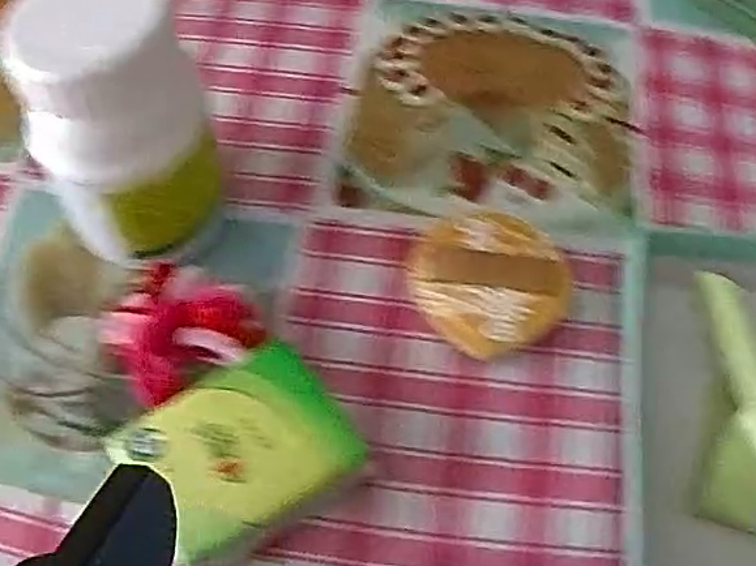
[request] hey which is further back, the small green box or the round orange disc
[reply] round orange disc
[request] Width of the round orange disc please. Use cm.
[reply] 5.4
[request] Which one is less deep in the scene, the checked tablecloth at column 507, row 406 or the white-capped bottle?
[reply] white-capped bottle
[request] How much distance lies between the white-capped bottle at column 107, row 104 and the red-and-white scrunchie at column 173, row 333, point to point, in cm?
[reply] 7.4
